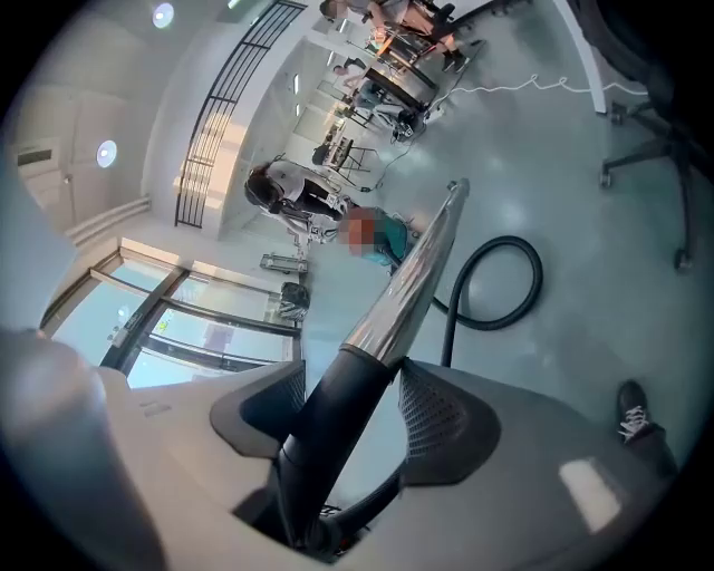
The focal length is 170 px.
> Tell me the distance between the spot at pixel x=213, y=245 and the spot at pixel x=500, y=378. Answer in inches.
Approximately 176.2 inches.
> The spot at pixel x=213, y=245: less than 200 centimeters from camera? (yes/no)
No
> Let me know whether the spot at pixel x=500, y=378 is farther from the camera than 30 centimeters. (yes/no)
Yes
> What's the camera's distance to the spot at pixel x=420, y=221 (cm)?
Around 101.9 centimeters.
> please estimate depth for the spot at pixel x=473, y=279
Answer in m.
The spot at pixel x=473, y=279 sits about 0.641 meters away.
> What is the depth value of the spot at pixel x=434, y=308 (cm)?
I'd estimate 77.4 centimeters.
